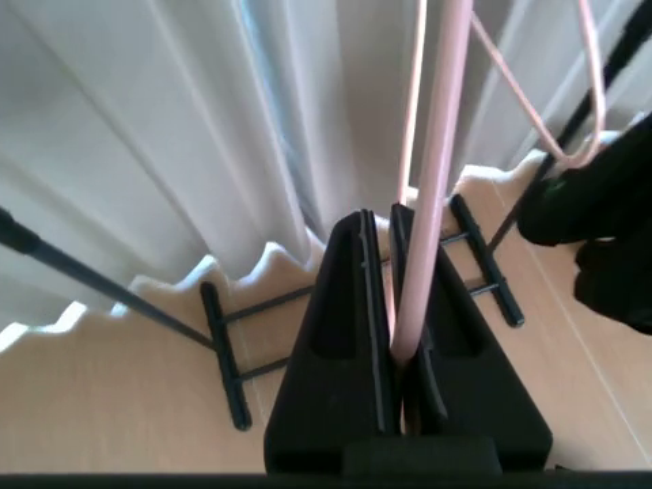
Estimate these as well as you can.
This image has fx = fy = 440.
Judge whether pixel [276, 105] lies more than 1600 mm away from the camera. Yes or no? No
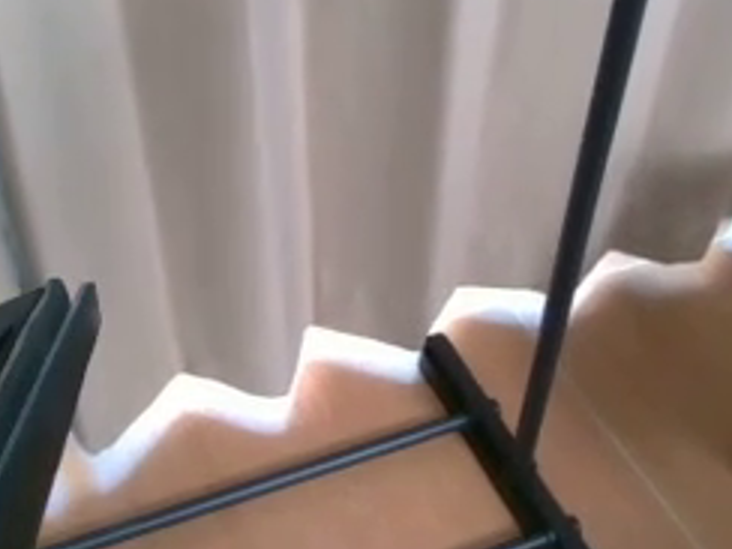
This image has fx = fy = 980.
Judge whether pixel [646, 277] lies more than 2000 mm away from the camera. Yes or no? No
